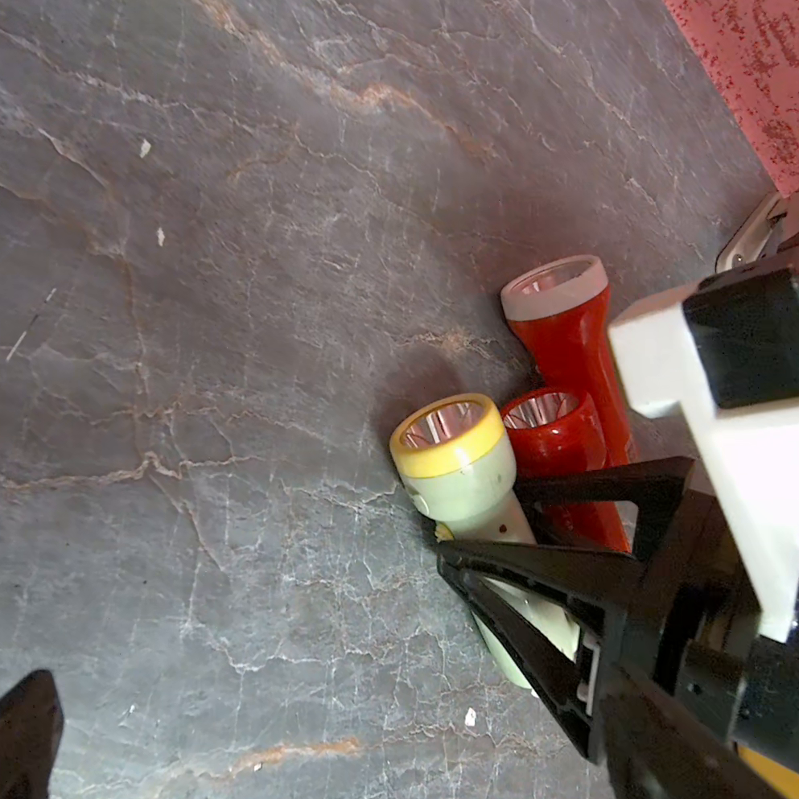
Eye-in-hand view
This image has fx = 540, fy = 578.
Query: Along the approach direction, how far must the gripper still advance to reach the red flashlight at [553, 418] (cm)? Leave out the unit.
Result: 15.4
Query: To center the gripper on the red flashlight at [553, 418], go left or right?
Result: right
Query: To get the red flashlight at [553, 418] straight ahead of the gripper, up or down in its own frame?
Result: down
